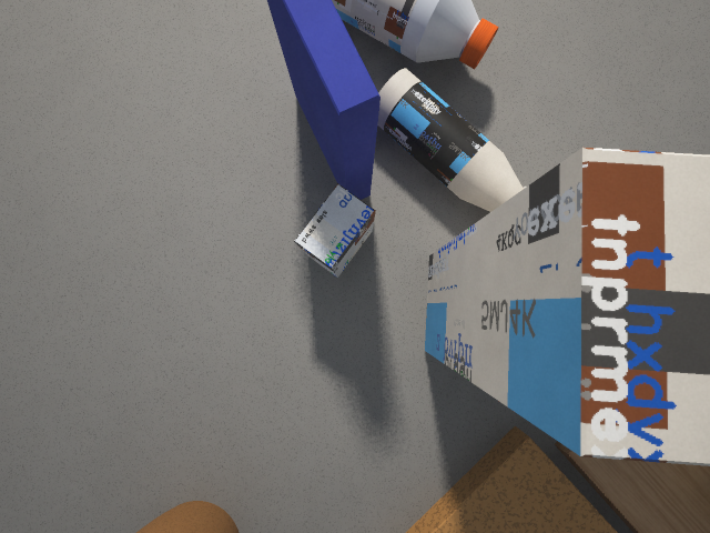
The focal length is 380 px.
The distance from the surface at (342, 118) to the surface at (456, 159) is 13 cm.
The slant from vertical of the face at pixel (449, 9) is 54 deg.
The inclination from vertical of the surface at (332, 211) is 90 deg.
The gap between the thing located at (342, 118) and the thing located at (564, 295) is 7 cm.
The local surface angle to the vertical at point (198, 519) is 7 deg.
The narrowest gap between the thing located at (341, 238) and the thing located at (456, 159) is 6 cm.
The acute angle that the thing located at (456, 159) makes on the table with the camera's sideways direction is 43 deg.
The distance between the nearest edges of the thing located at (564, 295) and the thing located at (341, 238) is 5 cm.
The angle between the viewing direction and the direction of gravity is 6 deg.
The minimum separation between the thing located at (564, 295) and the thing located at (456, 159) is 2 cm.
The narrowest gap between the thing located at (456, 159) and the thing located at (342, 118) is 2 cm.
